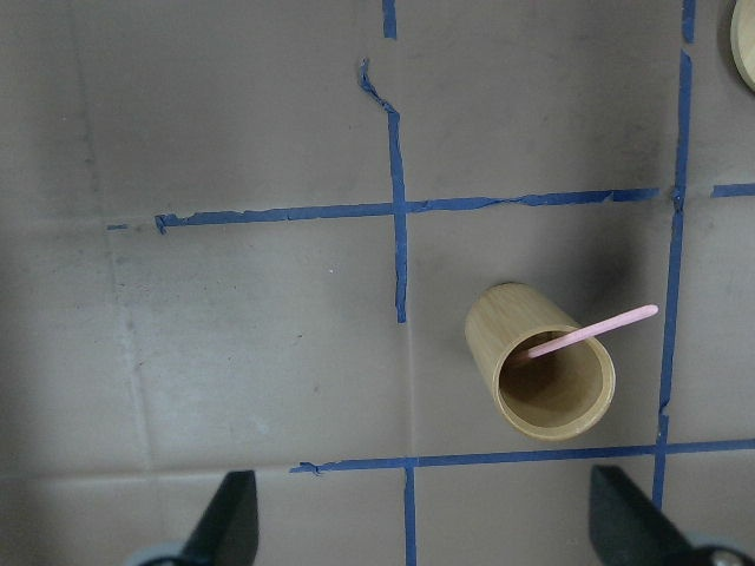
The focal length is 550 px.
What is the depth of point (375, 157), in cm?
45.3
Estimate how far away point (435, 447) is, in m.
0.512
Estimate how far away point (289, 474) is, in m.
0.517
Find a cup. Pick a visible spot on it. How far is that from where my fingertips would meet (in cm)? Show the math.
Where the fingertips would meet: at (421, 484), depth: about 16.0 cm
Cup: at (557, 394), depth: about 42.2 cm
Ahead = object depth - fingertip depth = 42.2 - 16.0 = 26.2 cm
Right of the fingertips: about 12.3 cm
Down from the fingertips: about 2.9 cm
Straight-line distance = sqrt(ahead^2 + right^2 + down^2) = sqrt(26.2^2 + 12.3^2 + 2.9^2) = 29.1 cm
